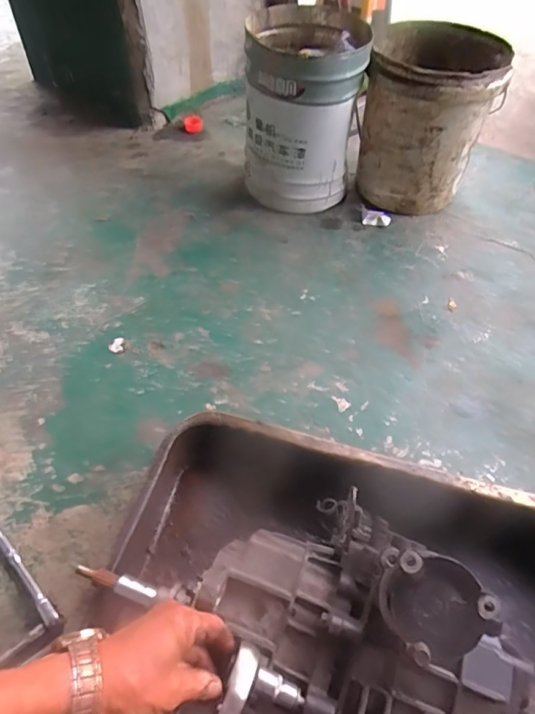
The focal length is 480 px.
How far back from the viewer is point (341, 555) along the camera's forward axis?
18.16 inches

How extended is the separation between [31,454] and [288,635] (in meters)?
0.501

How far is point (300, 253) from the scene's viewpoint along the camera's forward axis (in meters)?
1.028

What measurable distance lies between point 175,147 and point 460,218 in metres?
0.737

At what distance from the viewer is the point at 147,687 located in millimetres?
333

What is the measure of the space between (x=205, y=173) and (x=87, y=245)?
0.344 meters

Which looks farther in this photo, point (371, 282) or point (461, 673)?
point (371, 282)

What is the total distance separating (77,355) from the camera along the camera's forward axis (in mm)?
852

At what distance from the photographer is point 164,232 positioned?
1031mm

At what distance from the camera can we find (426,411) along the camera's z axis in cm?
79.1

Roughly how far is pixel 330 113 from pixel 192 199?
0.368 meters

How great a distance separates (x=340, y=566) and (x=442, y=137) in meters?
0.854

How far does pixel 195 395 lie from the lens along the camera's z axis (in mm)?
795

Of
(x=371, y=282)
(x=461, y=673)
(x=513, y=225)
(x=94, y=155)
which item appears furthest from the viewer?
(x=94, y=155)

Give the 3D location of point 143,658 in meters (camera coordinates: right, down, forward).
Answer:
(-0.089, 0.215, 0.343)

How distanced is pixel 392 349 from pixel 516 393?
0.725 feet

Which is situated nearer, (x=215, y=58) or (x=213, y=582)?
(x=213, y=582)

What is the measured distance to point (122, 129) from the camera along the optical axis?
4.349 ft

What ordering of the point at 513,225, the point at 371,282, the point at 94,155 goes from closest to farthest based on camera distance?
the point at 371,282
the point at 513,225
the point at 94,155

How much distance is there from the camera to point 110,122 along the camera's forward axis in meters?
1.357

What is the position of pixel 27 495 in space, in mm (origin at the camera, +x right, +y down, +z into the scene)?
(-348, 201, 697)

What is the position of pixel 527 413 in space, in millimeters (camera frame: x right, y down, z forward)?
(438, 95, 807)

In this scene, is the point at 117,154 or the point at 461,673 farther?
the point at 117,154
